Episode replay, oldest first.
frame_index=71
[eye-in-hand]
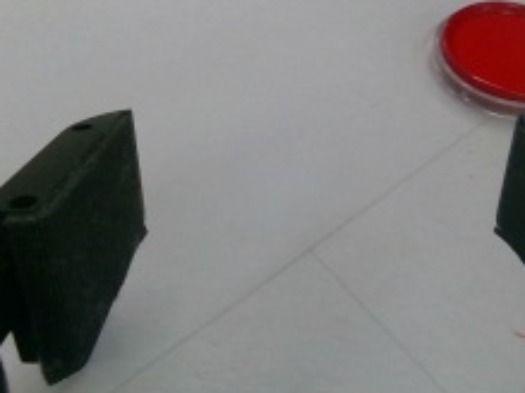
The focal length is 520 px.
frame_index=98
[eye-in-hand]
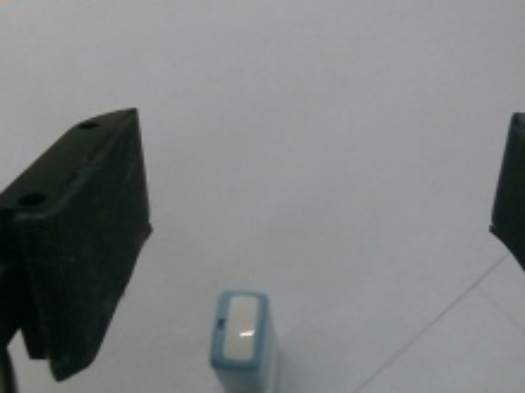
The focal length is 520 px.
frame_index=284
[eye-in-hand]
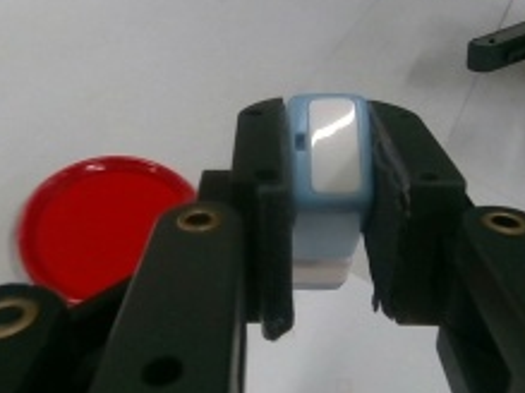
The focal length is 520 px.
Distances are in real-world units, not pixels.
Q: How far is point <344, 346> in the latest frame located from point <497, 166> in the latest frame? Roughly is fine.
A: 6 inches
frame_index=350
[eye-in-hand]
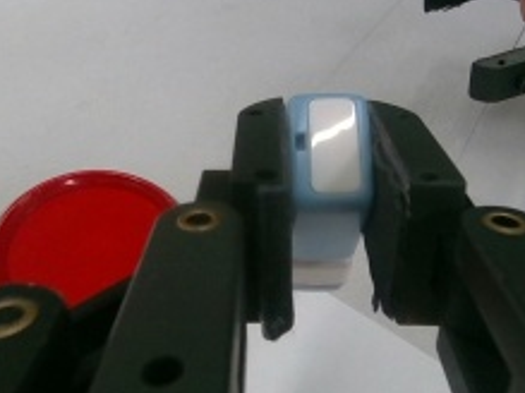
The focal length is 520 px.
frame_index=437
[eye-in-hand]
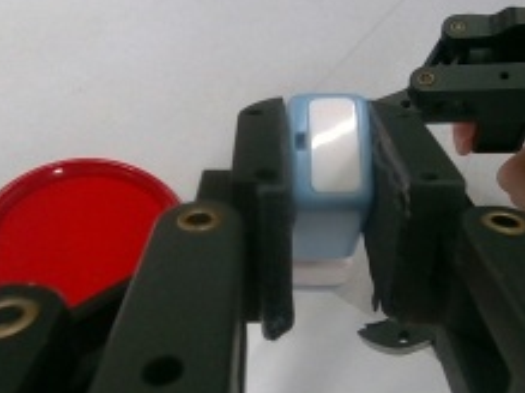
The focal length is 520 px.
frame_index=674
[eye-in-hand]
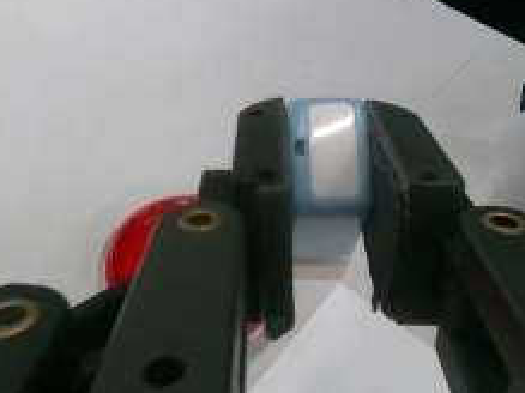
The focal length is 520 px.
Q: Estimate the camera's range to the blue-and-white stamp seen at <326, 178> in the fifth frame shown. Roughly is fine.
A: 4 inches
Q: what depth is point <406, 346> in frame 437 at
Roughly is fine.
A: 5 inches
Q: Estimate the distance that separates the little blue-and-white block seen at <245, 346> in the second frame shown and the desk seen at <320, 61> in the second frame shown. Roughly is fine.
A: 7 inches
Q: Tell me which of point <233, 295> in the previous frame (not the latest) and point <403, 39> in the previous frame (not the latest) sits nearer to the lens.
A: Point <233, 295> in the previous frame (not the latest)
